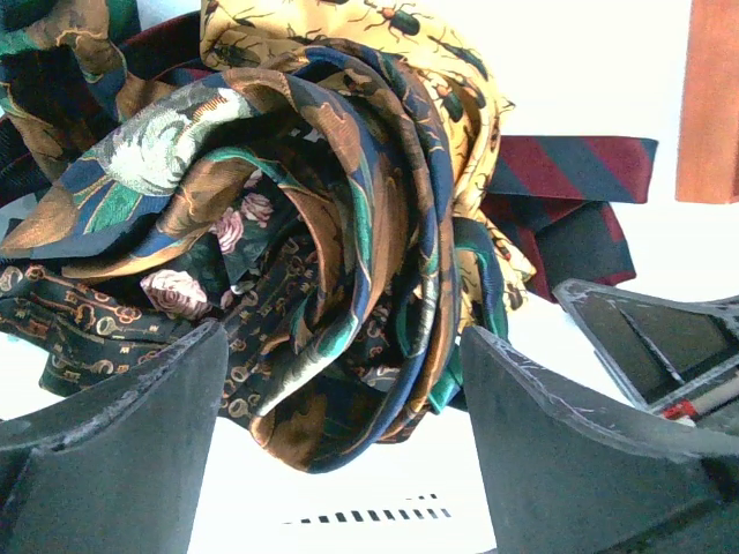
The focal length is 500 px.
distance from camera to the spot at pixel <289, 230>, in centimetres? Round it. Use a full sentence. From where the picture was taken, the spot at pixel <289, 230> is about 23 cm away.
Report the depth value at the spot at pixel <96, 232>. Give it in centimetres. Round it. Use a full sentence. From the viewpoint of this photo, the spot at pixel <96, 232> is 17 cm away.
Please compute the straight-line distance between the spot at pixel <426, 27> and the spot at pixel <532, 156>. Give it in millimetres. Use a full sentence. From the spot at pixel <426, 27> to the spot at pixel <532, 156> it is 111 mm.
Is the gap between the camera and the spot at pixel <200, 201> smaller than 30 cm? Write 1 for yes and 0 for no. 1
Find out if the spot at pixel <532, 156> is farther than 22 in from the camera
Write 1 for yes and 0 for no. 0
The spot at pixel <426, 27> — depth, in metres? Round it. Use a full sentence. The range from the camera to the spot at pixel <426, 27> is 0.22 m.
